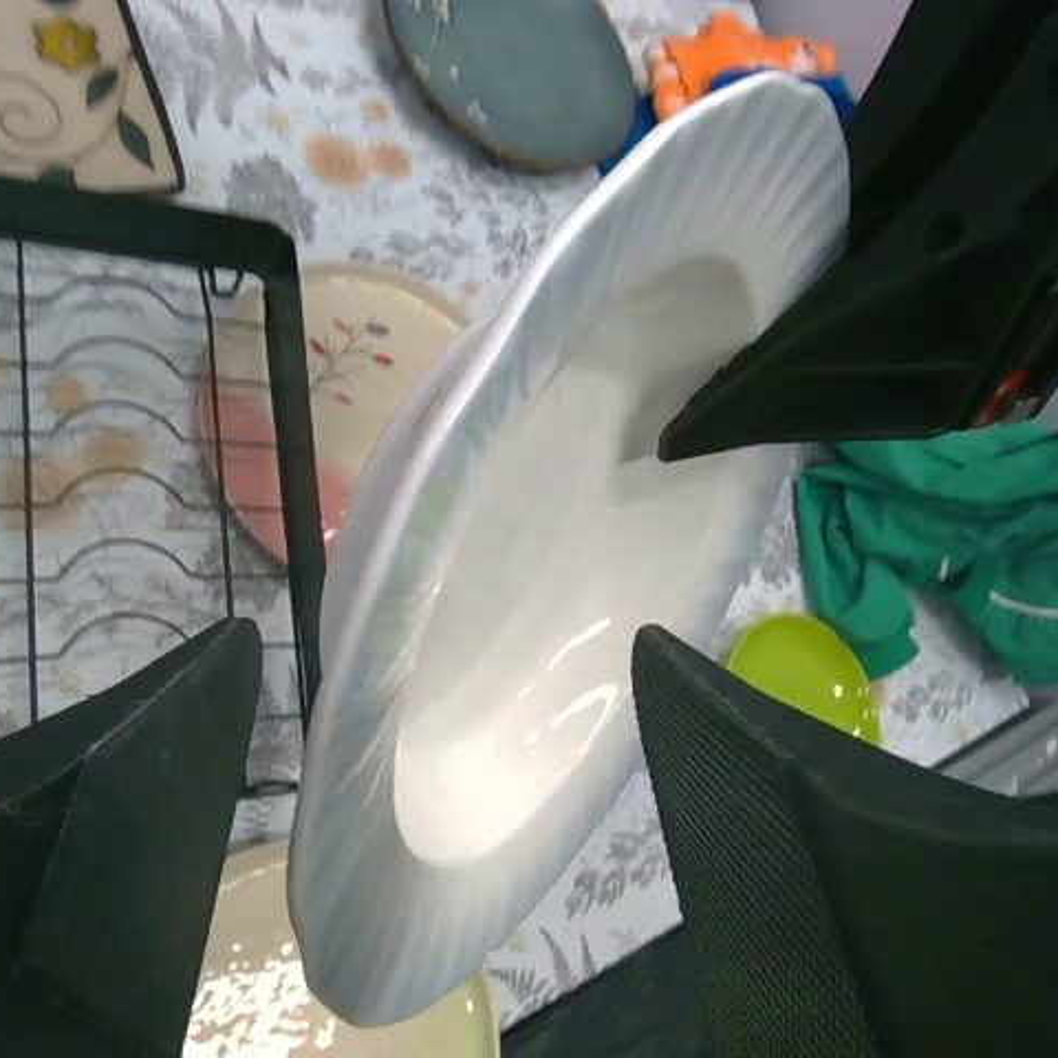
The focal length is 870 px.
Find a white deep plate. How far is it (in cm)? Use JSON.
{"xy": [516, 534], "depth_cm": 22.8}
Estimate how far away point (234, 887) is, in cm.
40.8
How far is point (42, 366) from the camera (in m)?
0.43
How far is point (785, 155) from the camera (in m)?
0.16
